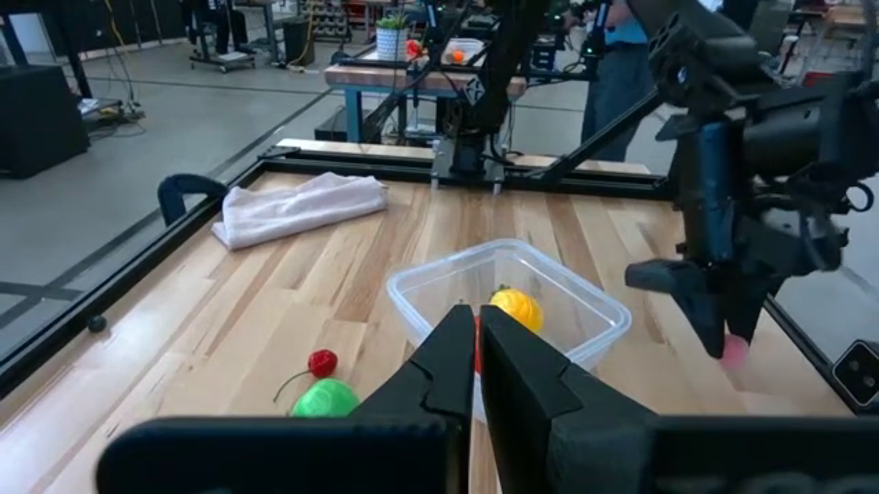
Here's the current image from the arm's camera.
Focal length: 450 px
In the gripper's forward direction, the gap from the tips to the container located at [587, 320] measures 28.7 cm.
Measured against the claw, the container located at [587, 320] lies right.
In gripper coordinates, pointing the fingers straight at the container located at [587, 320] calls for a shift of 12.9 cm to the right and 15.6 cm down.
